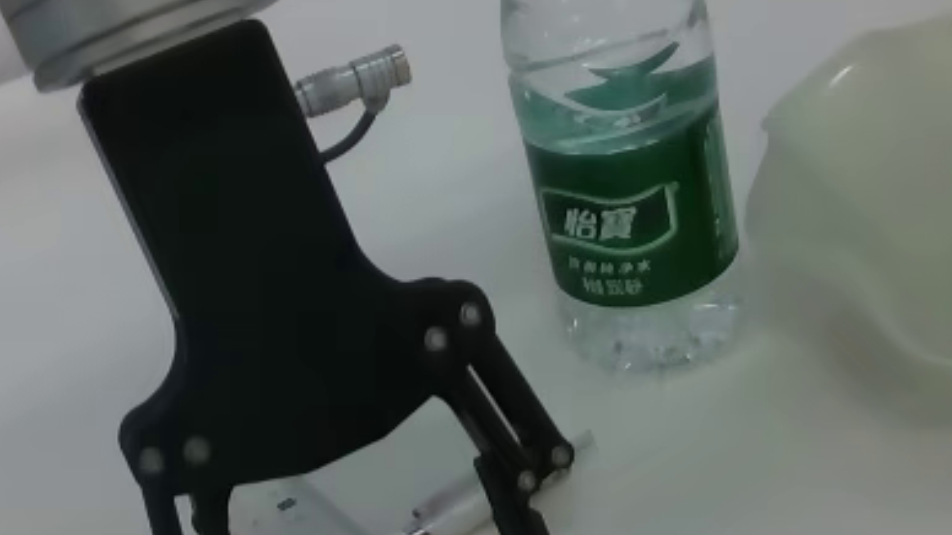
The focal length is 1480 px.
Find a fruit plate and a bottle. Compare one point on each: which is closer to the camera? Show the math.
Fruit plate: at (891, 146), depth ≈ 48.1 cm
Bottle: at (609, 57), depth ≈ 40.6 cm
Depths: 40.6 < 48.1
Answer: bottle
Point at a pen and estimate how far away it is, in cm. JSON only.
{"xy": [457, 511], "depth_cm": 42.7}
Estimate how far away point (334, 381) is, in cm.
32.4
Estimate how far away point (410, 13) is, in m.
0.75
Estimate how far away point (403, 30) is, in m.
0.73
